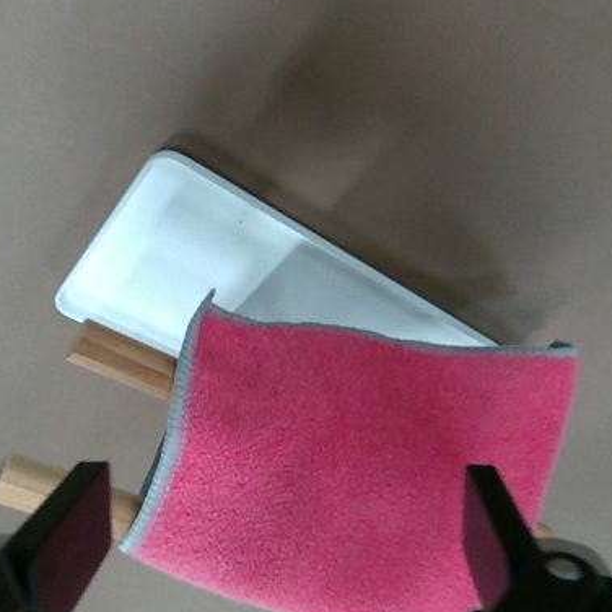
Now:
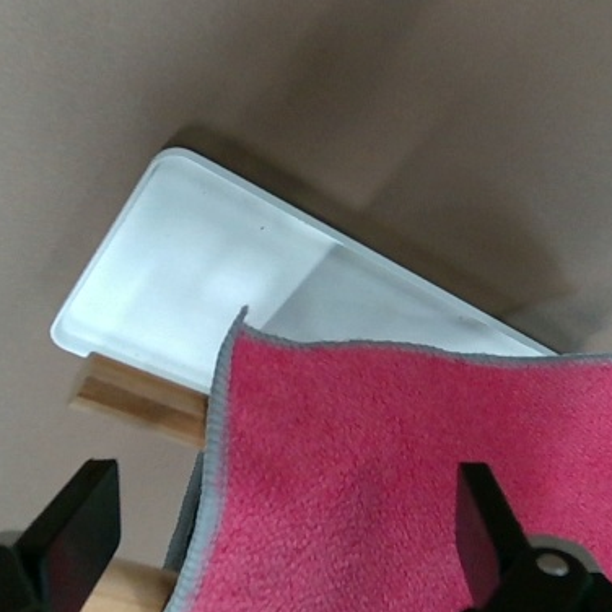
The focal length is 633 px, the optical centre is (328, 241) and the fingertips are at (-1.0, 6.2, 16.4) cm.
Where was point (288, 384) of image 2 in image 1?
[245, 355]
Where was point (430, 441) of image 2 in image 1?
[361, 409]
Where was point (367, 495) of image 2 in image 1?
[302, 447]
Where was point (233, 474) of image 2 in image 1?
[192, 421]
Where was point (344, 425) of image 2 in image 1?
[287, 390]
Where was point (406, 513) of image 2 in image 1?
[335, 465]
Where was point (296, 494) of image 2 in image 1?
[242, 440]
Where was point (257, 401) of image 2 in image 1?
[218, 366]
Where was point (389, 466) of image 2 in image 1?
[323, 426]
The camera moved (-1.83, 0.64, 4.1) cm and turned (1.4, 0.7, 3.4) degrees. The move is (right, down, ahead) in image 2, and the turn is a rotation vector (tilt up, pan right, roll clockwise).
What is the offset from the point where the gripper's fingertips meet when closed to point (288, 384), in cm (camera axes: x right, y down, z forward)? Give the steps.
Match in image 1: (245, 355)
Lens distortion: small
Without the rotation = (245, 355) rotated by (-1.4, -0.7, -3.4) degrees = (244, 376)
Disparity in x = 244 - 288 = -44 px
Pixels from centre = 244 - 328 = -84 px
Depth = (focal length * move right - pixels from centre * move ahead) / disparity = (633 * (-1.83) - (-84) * 4.1) / (-44) = (-1158.39 - (-344.4)) / (-44) = -813.99 / (-44) = 18.5 cm
Right of the camera = (x - centre x) * depth / focal length = (288 - 328) * 18.5 / 633 = -1.2 cm
Down from the camera = (y - centre y) * depth / focal length = (384 - 241) * 18.5 / 633 = 4.2 cm
Offset = (right, down, depth) - fingertips = (-1.2, 4.2, 18.5) - (-1.0, 6.2, 16.4) = (-0.2, -2.0, 2.1) cm
Is that point where the fingertips would close? no
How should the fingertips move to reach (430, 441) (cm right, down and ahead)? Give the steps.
Match in image 1: (361, 409)
Lens distortion: small
Without the rotation = (361, 409) rotated by (-1.4, -0.7, -3.4) degrees = (364, 423)
Disparity in x = 364 - 430 = -66 px
Pixels from centre = 364 - 328 = 36 px
Depth = (focal length * move right - pixels from centre * move ahead) / disparity = (633 * (-1.83) - 36 * 4.1) / (-66) = (-1158.39 - 147.6) / (-66) = -1305.99 / (-66) = 19.8 cm
Right of the camera = (x - centre x) * depth / focal length = (430 - 328) * 19.8 / 633 = 3.2 cm
Down from the camera = (y - centre y) * depth / focal length = (441 - 241) * 19.8 / 633 = 6.3 cm
Offset = (right, down, depth) - fingertips = (3.2, 6.3, 19.8) - (-1.0, 6.2, 16.4) = (4.2, 0.1, 3.4) cm
Is that point where the fingertips would close? no
